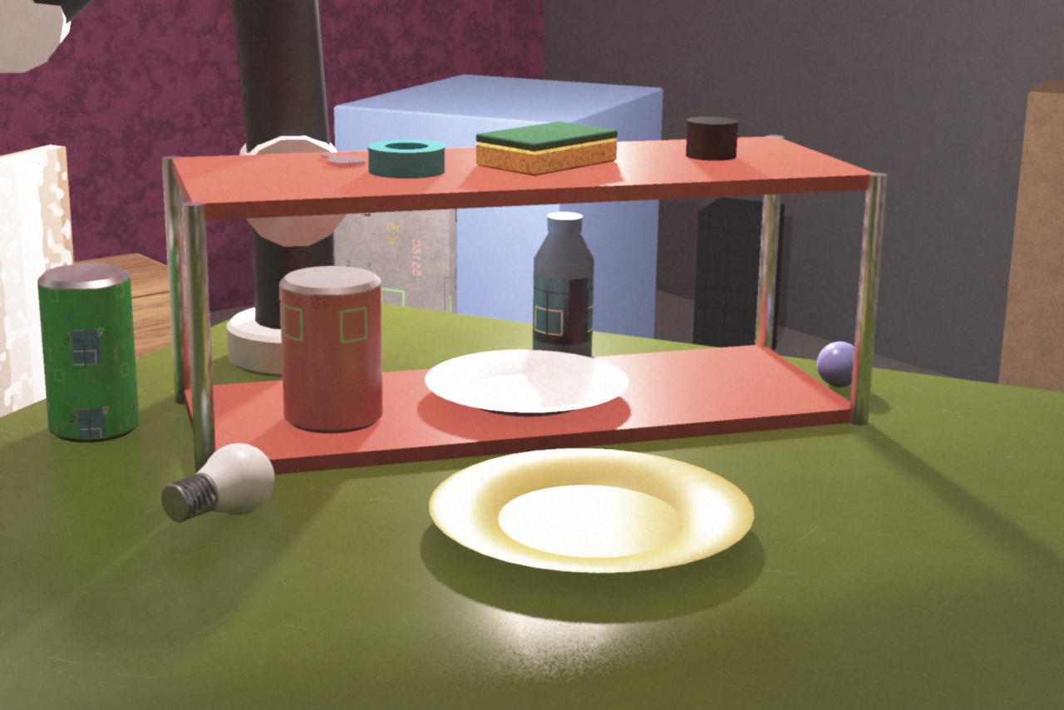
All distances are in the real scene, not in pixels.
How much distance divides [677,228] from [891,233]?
0.875 metres

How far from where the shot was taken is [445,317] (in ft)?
5.019

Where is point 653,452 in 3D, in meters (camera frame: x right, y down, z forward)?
(0.090, 0.072, 1.181)

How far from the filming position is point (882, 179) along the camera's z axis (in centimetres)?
119.1

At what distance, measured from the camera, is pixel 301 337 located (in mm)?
1156

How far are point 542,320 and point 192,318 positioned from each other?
397 millimetres

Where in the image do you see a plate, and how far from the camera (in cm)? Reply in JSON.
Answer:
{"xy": [526, 382], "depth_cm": 128.9}

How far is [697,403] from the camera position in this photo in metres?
1.255

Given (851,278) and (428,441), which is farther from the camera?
(851,278)

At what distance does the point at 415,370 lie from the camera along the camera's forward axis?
136.7 centimetres

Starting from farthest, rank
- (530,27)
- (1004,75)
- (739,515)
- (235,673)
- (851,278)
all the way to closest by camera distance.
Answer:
(530,27)
(851,278)
(1004,75)
(739,515)
(235,673)

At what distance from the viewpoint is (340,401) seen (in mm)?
1167

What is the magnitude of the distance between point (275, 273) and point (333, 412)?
21.6 centimetres

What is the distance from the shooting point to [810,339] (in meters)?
4.806

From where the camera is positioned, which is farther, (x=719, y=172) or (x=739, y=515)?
(x=719, y=172)

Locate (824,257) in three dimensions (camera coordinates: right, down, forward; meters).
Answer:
(0.865, -0.289, 4.757)

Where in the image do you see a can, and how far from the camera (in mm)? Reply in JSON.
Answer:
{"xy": [332, 348], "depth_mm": 1154}

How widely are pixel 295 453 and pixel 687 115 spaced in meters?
4.103

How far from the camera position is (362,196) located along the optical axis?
1089mm
